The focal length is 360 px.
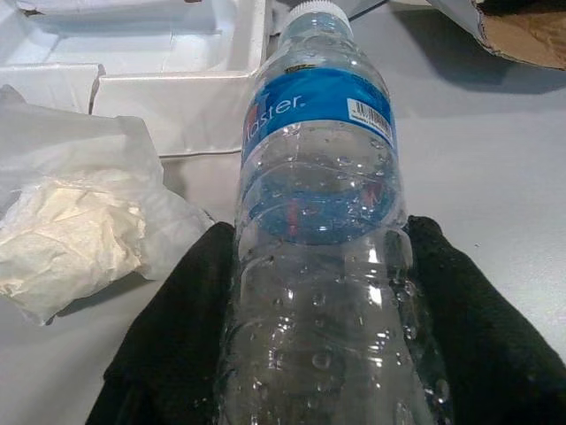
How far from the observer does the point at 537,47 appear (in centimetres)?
16.0

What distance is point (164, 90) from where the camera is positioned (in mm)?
129

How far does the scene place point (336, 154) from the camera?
86mm

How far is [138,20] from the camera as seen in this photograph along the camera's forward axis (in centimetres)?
18.6

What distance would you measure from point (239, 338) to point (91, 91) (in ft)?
0.368

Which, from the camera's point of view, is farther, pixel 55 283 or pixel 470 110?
pixel 470 110

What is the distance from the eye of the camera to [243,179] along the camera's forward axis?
9.6 cm

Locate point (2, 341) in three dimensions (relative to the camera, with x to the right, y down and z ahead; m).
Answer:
(-0.087, 0.040, 0.110)

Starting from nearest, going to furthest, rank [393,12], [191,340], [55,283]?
[191,340], [55,283], [393,12]

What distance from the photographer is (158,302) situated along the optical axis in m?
0.072

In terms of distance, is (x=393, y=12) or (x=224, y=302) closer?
(x=224, y=302)

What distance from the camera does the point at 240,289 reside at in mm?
74

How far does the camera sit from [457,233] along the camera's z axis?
0.129m

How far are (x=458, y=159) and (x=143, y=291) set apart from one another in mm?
132

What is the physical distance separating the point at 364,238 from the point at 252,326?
2.9cm

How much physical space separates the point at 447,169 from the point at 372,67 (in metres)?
0.058

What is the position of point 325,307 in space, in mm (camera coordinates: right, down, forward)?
(8, 18, 68)
